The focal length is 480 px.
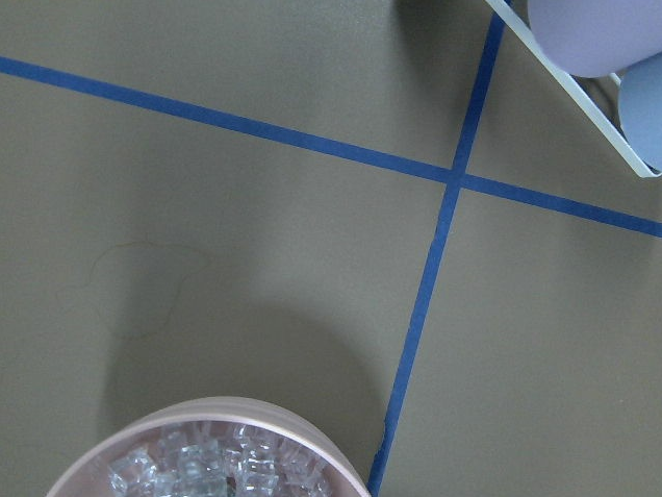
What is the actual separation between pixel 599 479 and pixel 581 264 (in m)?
0.17

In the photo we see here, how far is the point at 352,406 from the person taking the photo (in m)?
0.35

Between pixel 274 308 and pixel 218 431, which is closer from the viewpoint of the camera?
pixel 218 431

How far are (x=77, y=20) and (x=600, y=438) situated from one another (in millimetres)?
467

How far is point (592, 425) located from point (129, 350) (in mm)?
339

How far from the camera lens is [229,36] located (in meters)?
0.32

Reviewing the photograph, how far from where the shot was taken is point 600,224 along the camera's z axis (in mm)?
338

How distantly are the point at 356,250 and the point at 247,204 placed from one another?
3.20 inches

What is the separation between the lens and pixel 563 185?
334mm

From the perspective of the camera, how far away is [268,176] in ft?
1.07

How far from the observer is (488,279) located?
34.0cm

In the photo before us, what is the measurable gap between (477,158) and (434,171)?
31 millimetres

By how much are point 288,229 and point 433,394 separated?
157mm

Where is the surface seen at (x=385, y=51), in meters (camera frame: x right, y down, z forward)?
(0.036, -0.131, 0.320)

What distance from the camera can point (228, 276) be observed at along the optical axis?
13.11 inches

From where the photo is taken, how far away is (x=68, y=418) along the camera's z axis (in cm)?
34.0

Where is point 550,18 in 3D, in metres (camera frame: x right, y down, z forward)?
(0.114, -0.120, 0.248)

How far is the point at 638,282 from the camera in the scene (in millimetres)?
344

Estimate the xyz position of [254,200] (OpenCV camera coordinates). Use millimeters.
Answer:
(-52, -33, 328)

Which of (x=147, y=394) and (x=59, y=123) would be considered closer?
(x=59, y=123)
